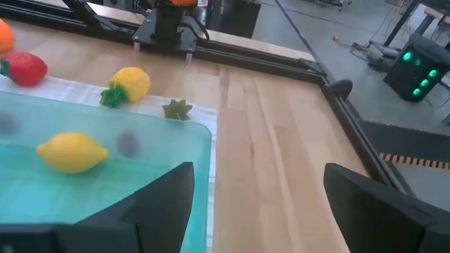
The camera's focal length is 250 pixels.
Which one are the fingertips closer to: the red strawberry or the yellow lemon?
yellow lemon
